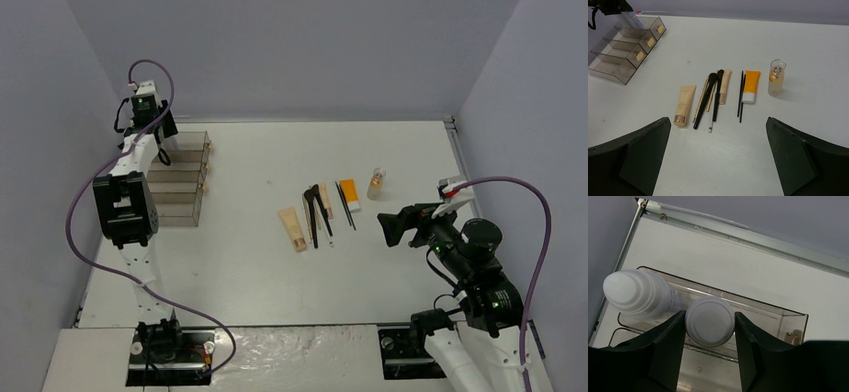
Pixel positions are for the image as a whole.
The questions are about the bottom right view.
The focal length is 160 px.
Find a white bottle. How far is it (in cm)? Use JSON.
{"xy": [710, 323], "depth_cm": 12.4}
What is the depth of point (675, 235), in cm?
27.2
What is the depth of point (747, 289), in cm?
26.7
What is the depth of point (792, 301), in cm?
26.8
